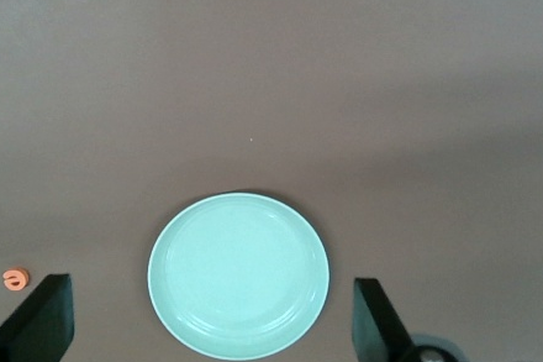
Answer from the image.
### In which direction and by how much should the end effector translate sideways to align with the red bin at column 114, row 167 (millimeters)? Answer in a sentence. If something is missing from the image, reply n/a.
n/a

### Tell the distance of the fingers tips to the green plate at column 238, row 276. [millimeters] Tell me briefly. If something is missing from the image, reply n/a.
Approximately 400mm.

